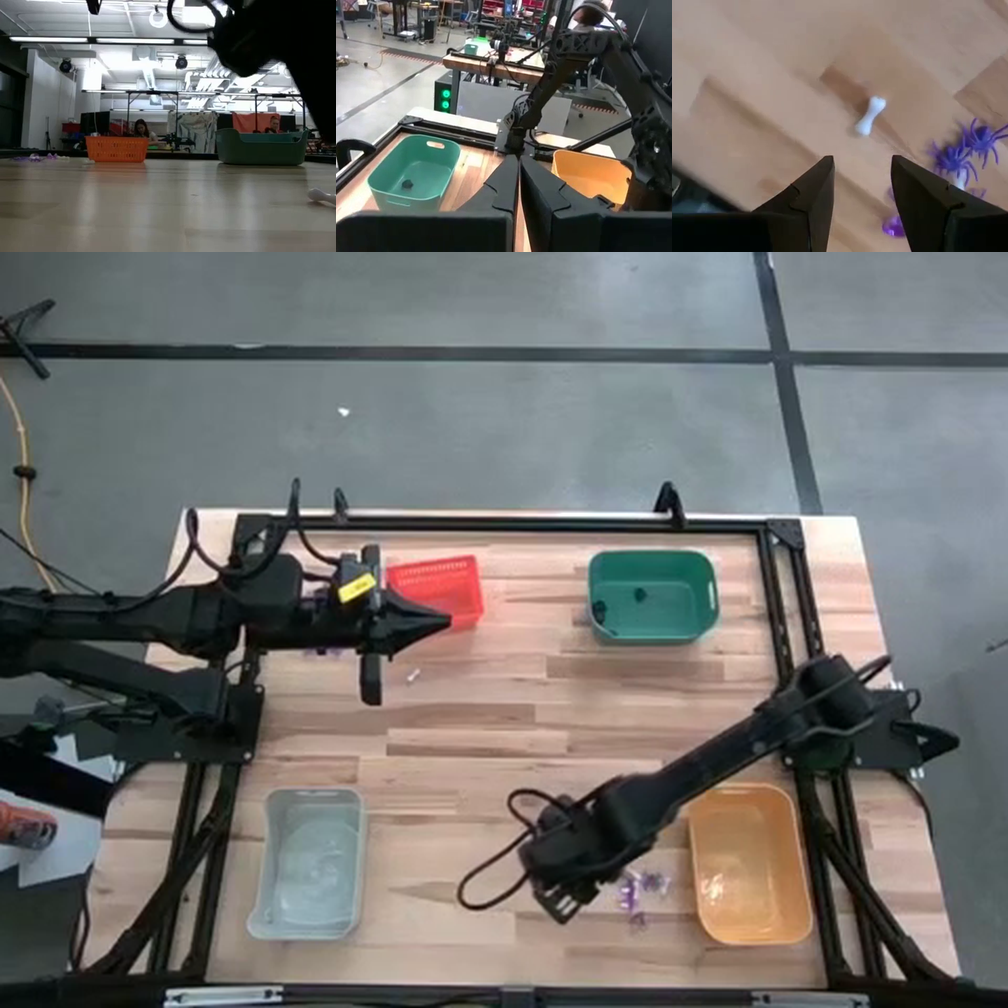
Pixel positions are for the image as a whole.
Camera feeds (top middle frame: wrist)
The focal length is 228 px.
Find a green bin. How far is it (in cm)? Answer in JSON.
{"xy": [415, 171], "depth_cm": 57.3}
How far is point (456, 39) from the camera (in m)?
6.063
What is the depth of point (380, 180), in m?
0.474
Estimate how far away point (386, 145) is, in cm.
64.7
